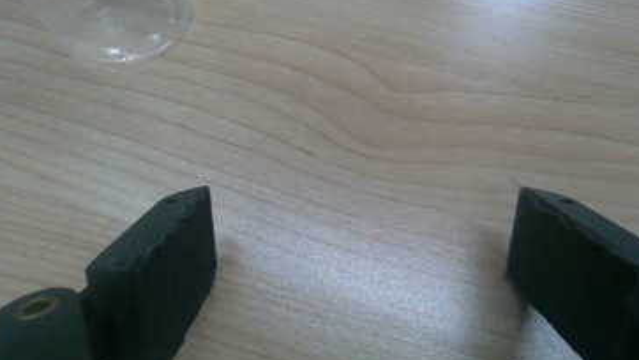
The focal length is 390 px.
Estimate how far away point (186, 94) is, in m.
0.133
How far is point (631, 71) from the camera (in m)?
0.139
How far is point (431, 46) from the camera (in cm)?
14.4
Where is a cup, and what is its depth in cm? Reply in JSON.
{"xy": [115, 16], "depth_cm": 15.0}
